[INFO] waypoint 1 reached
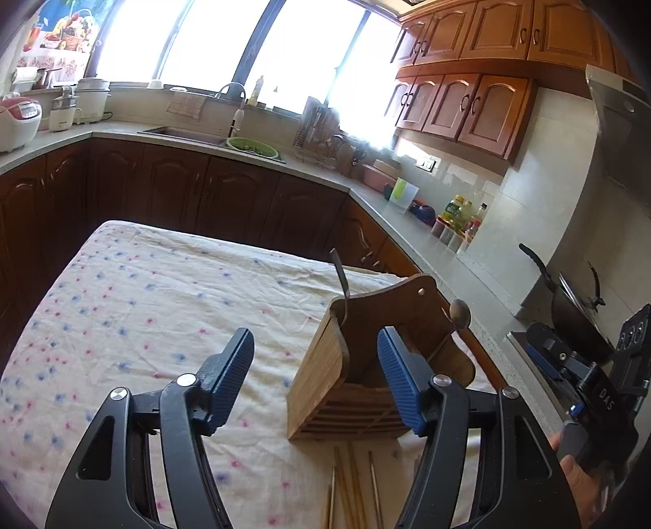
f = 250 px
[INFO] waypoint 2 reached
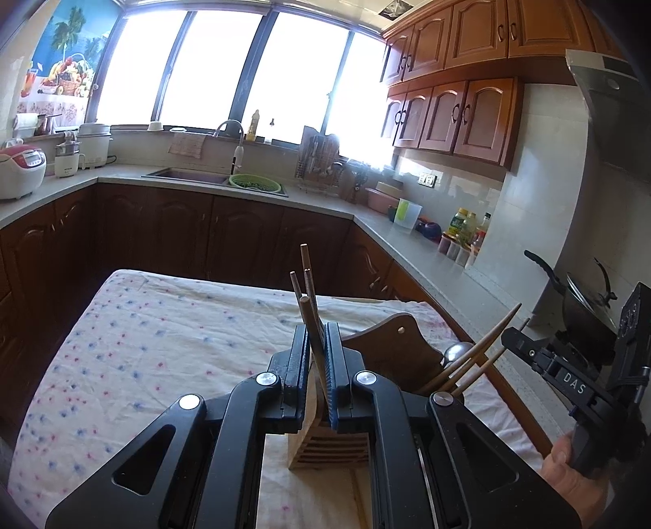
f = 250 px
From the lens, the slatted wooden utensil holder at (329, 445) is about eighteen centimetres away.
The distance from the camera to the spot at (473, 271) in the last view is eighty-six centimetres.
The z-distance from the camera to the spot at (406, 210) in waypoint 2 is one hundred nineteen centimetres.
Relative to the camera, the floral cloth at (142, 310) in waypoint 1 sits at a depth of twenty-seven centimetres.
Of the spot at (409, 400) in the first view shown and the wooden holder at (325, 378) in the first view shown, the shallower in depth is the spot at (409, 400) in the first view shown.
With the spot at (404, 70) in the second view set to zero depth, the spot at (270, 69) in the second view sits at thirty-one centimetres.
